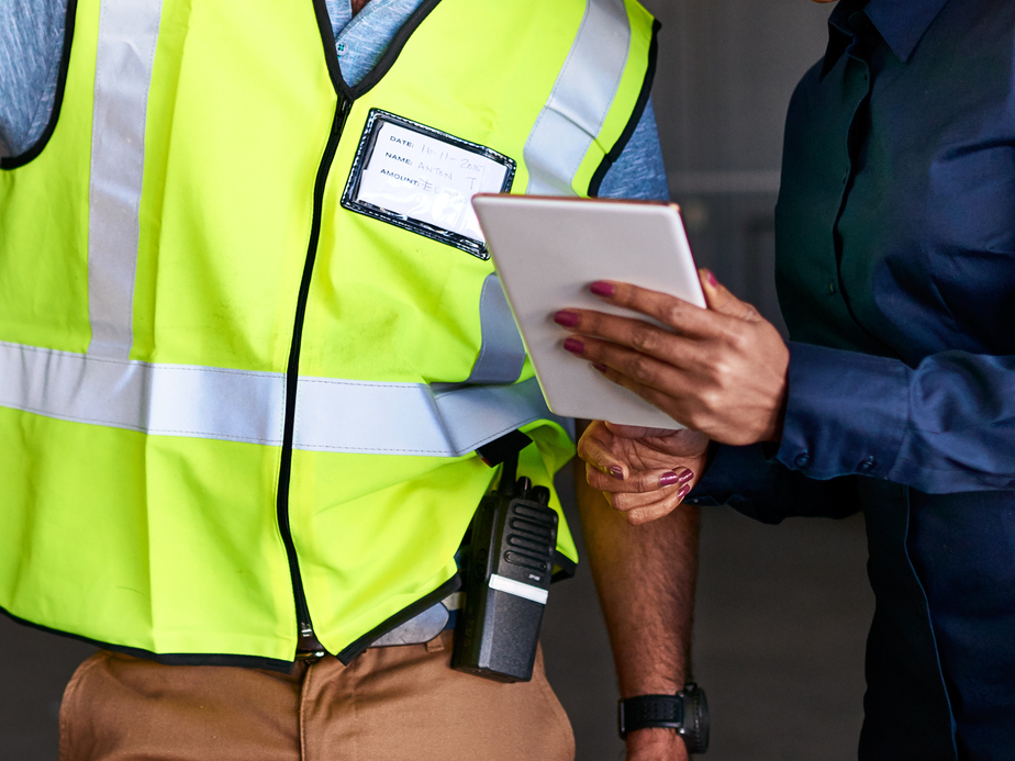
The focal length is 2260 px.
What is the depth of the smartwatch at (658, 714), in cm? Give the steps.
Opposite edges: (617, 719), (710, 719)
Actual span: about 6.7 cm
Span in pixels = 710 - 617 = 93 px
Depth = focal length * actual span / span in pixels = 2260 * 6.7 / 93 = 162.8 cm
